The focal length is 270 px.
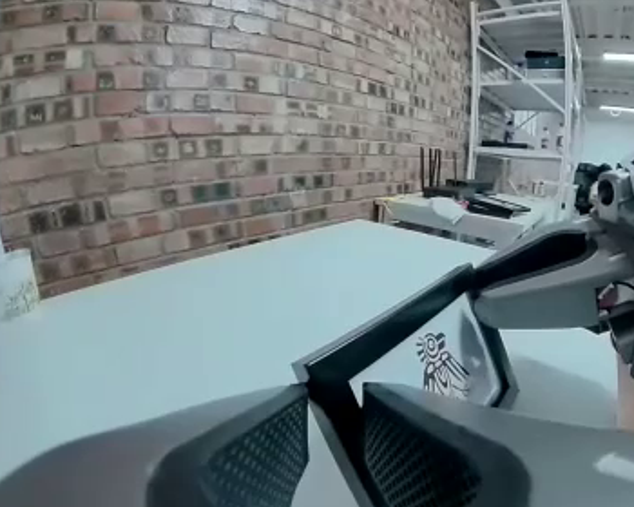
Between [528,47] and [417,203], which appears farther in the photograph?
[528,47]

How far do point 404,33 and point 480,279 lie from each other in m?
1.36

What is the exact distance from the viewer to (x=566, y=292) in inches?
4.46

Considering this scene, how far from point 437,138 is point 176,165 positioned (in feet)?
4.28

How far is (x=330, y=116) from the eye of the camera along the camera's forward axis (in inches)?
35.65

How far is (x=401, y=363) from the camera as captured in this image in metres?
0.13

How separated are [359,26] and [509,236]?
949 millimetres

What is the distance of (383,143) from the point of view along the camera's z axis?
110.6 centimetres

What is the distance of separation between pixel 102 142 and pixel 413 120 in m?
1.24

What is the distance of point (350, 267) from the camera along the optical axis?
43.9 centimetres

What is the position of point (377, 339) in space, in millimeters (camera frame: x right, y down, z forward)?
(28, 41, 124)

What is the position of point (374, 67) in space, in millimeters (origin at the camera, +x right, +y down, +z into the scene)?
(218, -754, 968)

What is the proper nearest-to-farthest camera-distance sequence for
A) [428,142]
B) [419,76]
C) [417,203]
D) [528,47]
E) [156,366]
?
[156,366] < [417,203] < [419,76] < [428,142] < [528,47]

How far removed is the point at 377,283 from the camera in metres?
0.38

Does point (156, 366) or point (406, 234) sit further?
point (406, 234)

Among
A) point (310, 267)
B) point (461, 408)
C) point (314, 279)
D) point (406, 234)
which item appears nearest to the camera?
point (461, 408)

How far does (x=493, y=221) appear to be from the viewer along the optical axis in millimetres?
763

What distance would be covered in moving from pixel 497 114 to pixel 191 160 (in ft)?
7.78

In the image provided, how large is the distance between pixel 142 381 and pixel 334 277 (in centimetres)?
27.5

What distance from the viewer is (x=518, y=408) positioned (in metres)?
0.16

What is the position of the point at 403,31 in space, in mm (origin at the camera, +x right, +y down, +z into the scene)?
(372, -1019, 1010)

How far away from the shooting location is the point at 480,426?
0.206 feet

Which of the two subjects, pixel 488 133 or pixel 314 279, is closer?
pixel 314 279
